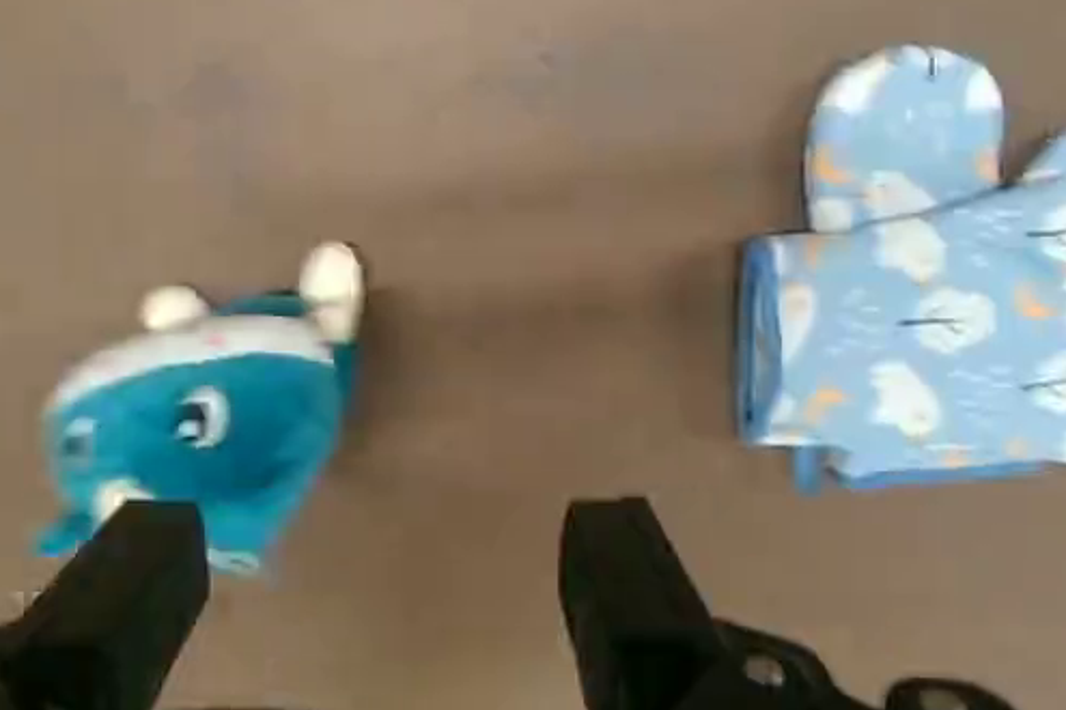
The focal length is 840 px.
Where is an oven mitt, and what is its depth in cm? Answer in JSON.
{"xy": [927, 338], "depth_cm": 46.8}
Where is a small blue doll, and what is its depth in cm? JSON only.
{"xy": [209, 409], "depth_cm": 35.3}
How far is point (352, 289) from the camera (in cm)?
48.8
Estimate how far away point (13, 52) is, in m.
0.494
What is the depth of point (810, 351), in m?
0.463
